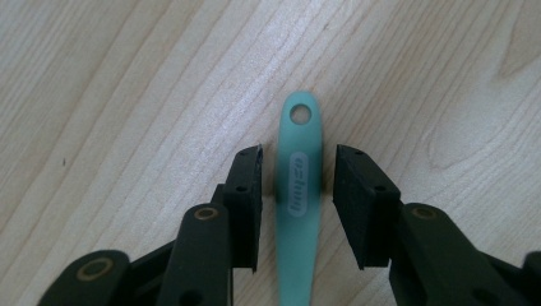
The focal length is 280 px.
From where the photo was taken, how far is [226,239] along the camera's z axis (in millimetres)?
61

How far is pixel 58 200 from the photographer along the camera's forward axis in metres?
0.120

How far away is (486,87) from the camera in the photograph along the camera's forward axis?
0.105 m

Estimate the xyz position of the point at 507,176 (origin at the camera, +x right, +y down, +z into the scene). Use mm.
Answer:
(94, 9, 109)

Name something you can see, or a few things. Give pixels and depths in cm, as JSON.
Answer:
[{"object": "wooden table", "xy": [128, 82], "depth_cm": 11.2}, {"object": "teal utensil handle", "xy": [296, 191], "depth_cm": 10.5}]

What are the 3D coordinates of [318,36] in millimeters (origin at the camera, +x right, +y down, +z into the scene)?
(18, -45, 107)

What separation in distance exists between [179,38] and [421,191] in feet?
0.376

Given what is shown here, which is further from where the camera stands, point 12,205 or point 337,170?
point 12,205

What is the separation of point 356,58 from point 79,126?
0.117 metres

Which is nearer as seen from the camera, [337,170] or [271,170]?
[337,170]

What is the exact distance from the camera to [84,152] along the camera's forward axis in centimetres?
11.7

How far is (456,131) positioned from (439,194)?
2.6 cm

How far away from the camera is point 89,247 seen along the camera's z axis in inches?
4.79

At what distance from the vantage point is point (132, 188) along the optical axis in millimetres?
117

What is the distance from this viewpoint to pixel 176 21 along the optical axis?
109 mm

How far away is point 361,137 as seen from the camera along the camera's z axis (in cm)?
11.0

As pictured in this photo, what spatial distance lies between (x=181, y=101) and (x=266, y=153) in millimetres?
40
